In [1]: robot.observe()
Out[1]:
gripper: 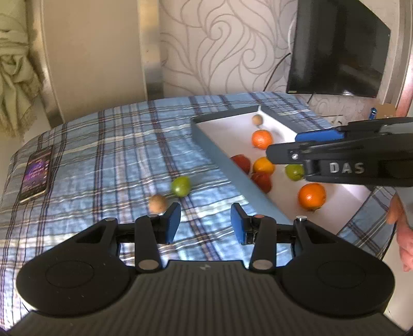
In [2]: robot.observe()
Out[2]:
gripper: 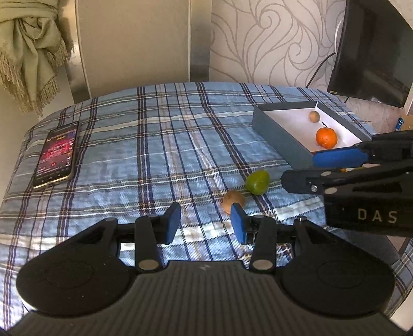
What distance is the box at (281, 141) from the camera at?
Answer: 10.0 inches.
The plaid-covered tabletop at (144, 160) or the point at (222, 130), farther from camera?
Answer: The point at (222, 130).
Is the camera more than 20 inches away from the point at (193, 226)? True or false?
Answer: False.
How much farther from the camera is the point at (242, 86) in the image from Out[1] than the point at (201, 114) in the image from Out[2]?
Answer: 12.8 inches.
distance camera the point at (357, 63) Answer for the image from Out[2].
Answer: 19.2 inches.
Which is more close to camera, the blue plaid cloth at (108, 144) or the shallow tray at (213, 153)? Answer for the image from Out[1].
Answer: The shallow tray.
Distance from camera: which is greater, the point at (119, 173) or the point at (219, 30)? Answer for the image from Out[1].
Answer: The point at (219, 30).
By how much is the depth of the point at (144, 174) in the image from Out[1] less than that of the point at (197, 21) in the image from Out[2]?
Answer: 3.4 inches.
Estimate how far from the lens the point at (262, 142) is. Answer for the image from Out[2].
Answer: 11.4 inches.
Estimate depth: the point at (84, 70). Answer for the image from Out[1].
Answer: 16.3 inches.
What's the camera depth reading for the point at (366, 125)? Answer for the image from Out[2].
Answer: 14.8 inches.
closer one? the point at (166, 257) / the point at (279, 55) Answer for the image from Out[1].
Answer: The point at (166, 257).
